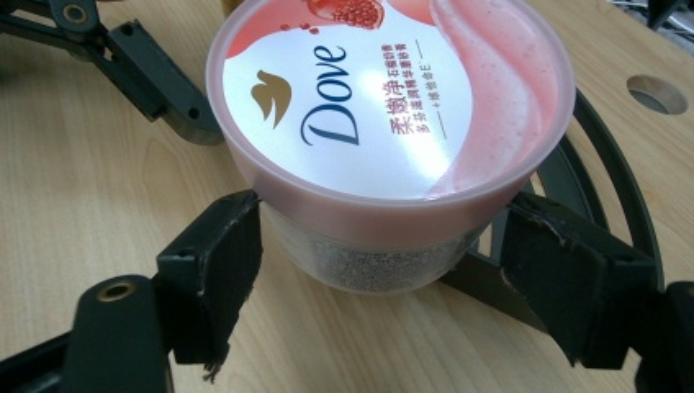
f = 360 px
the jar at pixel (385,115) → pixel (310,308) length (millimetres):
138
camera range to the jar at pixel (385,115) (millimetres):
74
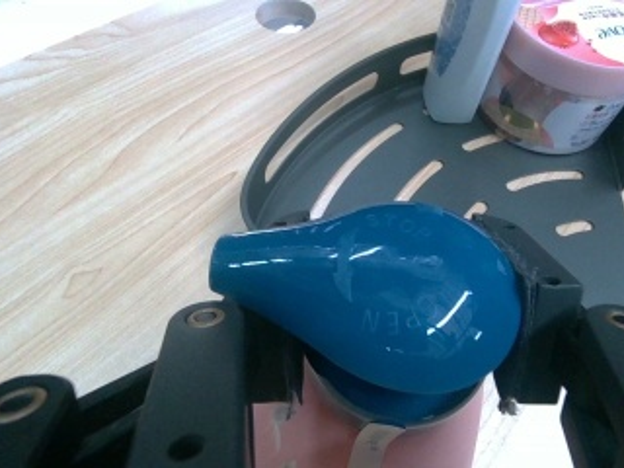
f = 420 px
the blue flip cap at pixel (377,283) → pixel (160,137) length (millimetres):
248
camera range to the blue flip cap at pixel (377,283) (millimetres):
72
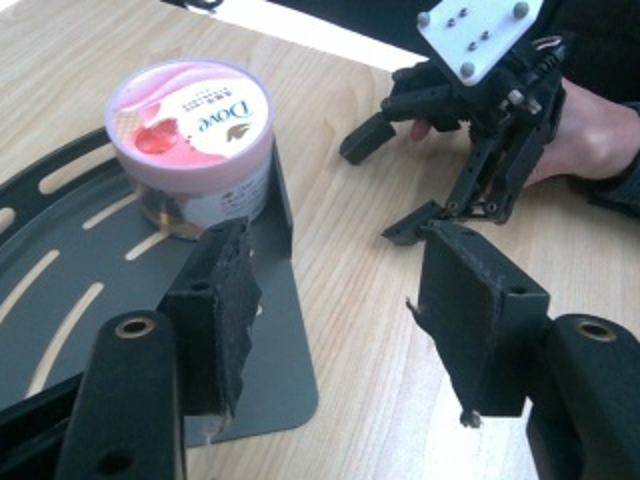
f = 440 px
the ice-cream tub at pixel (189,145) → pixel (595,403) length (millimetres):
218
camera range to the ice-cream tub at pixel (189,145) (millimetres):
233
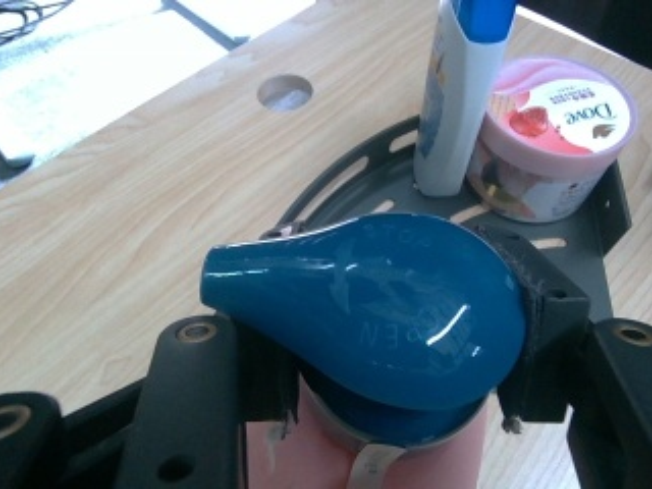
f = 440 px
pixel (257,172) → the blue cap at pixel (375,314) length (millimetres):
294
camera range to the blue cap at pixel (375,314) (millimetres):
72
